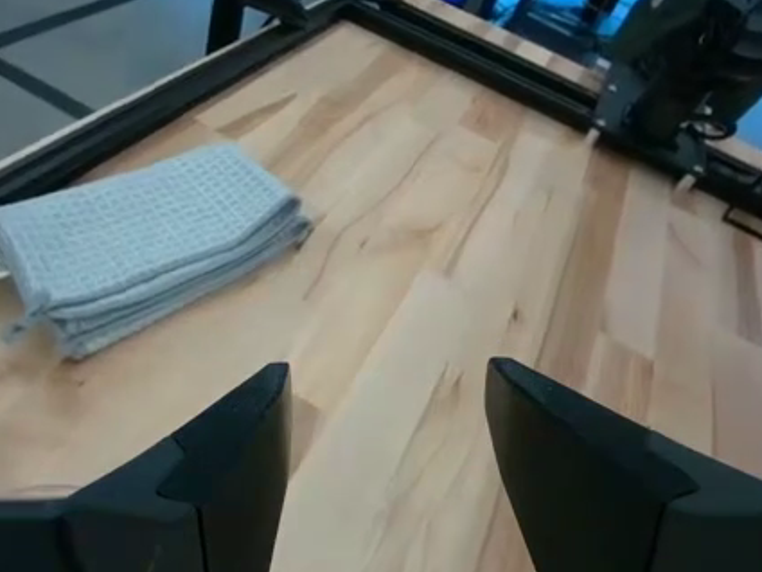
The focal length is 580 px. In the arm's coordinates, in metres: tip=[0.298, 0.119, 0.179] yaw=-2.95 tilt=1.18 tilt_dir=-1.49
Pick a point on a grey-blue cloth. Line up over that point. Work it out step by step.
Grey-blue cloth: at (121, 245)
Spot straight below the gripper: below the image
Gap right in the image ≈ -0.098 m
Gap up in the image ≈ 0.193 m
Image right, in the arm's axes = (cos(yaw), sin(yaw)) = (cos(-2.95), sin(-2.95)) = (-0.982, -0.190)
Image up, in the arm's axes = (-sin(yaw), cos(yaw)) = (0.190, -0.982)
Move = gap right × image right + gap up × image up = -0.098 × (-0.982, -0.190) + 0.193 × (0.190, -0.982) = (0.133, -0.171) m
New position = tip + move = (0.298, 0.119) + (0.133, -0.171) = (0.431, -0.052) m
Distance to move = √(0.133² + (-0.171)²) = 0.217 m
Lined up already (within 0.02 m)? 0.217 ≥ 0.02, so no
